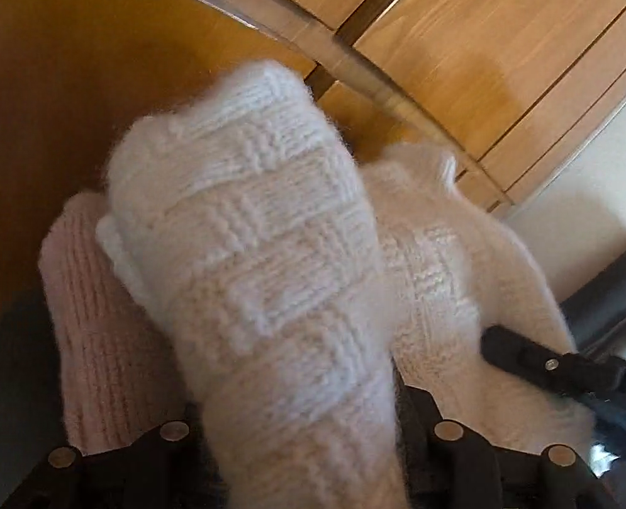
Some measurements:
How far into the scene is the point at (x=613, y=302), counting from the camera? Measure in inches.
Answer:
Depth: 32.0 in.
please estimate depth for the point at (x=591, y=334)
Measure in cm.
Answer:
I'd estimate 82.8 cm.
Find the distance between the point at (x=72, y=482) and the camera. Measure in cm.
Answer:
The point at (x=72, y=482) sits about 6.2 cm away.
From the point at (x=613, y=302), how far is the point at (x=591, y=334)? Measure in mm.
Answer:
The distance is about 110 mm.
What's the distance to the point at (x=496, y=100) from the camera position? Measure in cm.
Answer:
About 40.4 cm from the camera.
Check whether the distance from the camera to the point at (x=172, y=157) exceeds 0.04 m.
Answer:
yes
